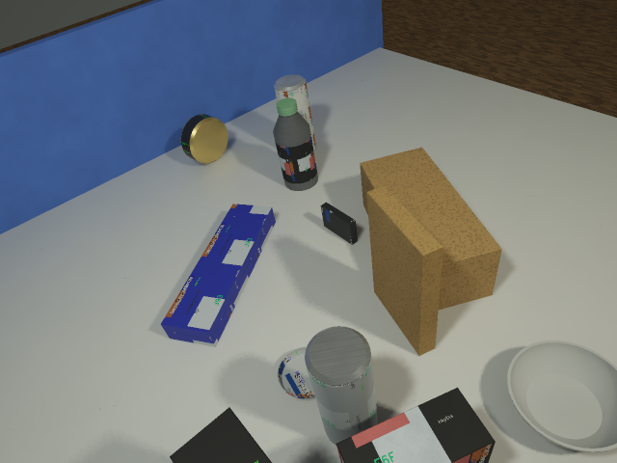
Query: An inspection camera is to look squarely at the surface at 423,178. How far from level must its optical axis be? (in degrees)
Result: 90 degrees
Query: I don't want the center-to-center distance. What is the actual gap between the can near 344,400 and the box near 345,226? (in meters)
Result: 0.222 m
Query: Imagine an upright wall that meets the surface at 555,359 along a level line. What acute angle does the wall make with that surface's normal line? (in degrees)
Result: 52 degrees
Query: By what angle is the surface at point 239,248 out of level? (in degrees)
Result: 0 degrees
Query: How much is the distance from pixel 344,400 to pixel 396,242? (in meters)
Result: 0.152 m
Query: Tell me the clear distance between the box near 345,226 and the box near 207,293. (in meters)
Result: 0.077 m
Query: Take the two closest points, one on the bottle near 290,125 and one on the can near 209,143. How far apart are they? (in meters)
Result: 0.151 m
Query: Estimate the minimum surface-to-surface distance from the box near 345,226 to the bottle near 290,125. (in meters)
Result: 0.092 m
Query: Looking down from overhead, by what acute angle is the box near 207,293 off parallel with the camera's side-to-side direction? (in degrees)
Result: 74 degrees
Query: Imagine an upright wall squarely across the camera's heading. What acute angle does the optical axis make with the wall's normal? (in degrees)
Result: 43 degrees
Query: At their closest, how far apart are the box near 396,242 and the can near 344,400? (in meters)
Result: 0.078 m
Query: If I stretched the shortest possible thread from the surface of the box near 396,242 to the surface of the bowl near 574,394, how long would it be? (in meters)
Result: 0.074 m
